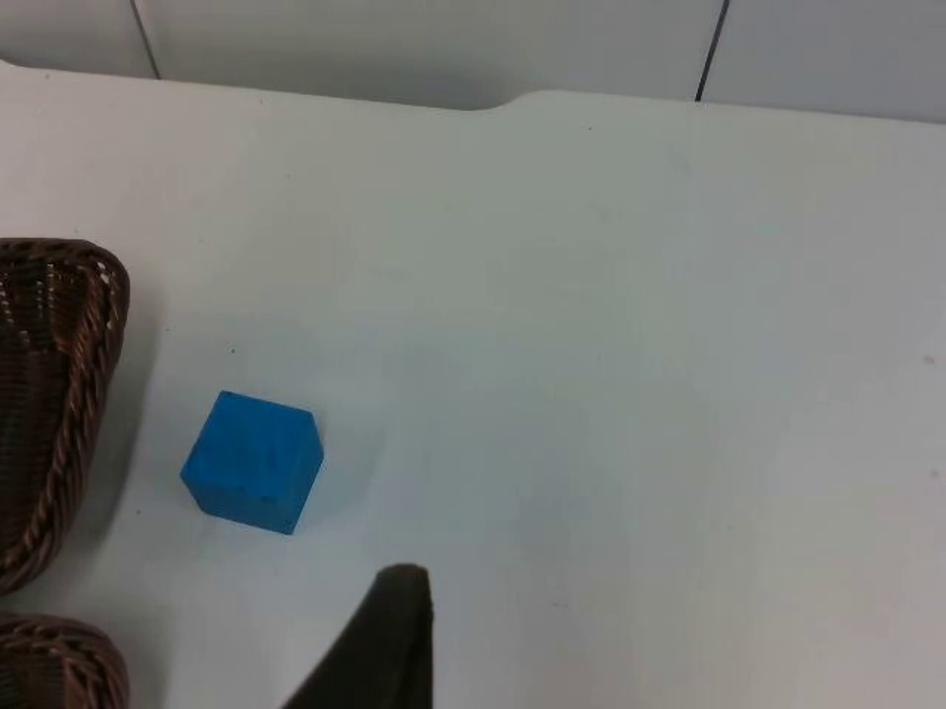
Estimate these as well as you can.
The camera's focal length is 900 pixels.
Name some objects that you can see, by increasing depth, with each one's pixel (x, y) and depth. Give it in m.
brown wicker basket: [46, 662], 0.372 m
blue cube: [253, 461], 0.433 m
brown wicker basket: [64, 305], 0.483 m

